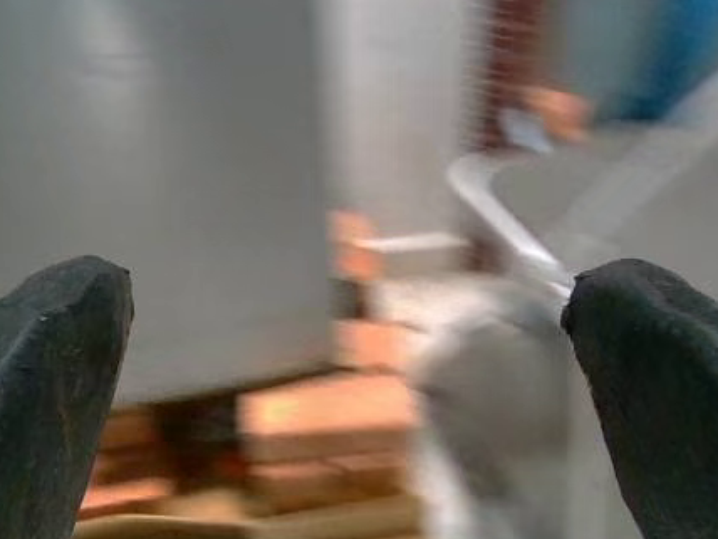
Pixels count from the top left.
camera range to point x=717, y=31: 91cm
range to point x=504, y=205: 84cm
point x=44, y=356 distance from viewpoint: 7cm
additional distance point x=562, y=239 beyond point x=717, y=417: 70cm
